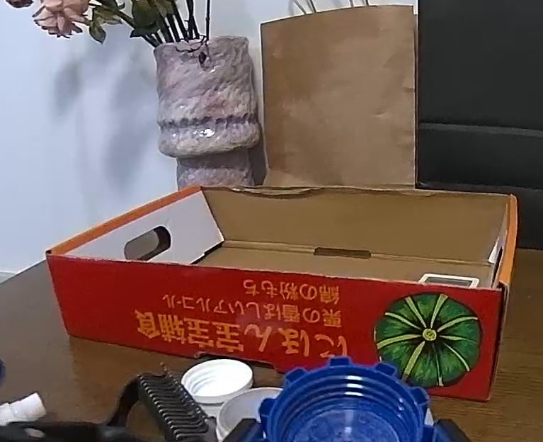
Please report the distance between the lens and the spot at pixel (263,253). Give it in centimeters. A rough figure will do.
The spot at pixel (263,253) sits about 55cm away.
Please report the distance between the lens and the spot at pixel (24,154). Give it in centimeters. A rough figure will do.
The spot at pixel (24,154) sits about 98cm away.
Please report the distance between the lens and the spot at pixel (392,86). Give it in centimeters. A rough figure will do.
The spot at pixel (392,86) sits about 58cm away.
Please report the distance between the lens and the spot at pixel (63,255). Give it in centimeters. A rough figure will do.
The spot at pixel (63,255) sits about 37cm away.
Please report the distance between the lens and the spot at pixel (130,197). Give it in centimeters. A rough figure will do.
The spot at pixel (130,197) sits about 88cm away.
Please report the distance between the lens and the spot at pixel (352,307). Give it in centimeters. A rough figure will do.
The spot at pixel (352,307) sits about 28cm away.
